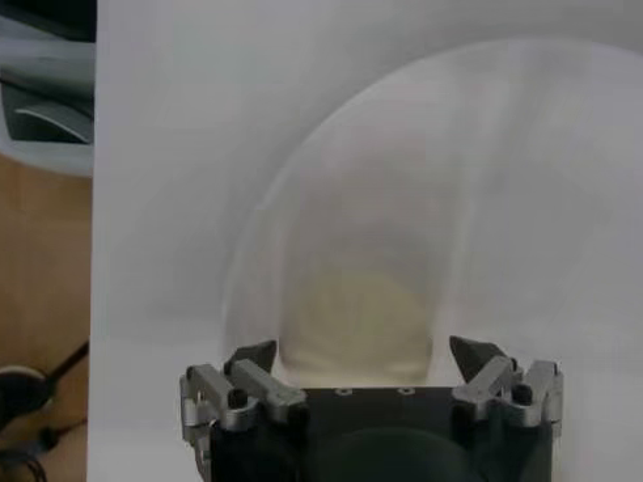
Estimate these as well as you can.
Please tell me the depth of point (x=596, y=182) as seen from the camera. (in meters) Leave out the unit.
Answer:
0.219
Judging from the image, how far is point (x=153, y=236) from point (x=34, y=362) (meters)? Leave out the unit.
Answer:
1.037
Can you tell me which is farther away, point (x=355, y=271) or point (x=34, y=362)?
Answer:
point (x=34, y=362)
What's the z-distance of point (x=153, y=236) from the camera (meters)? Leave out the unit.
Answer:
0.242
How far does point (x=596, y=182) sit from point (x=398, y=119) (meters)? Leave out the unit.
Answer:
0.111
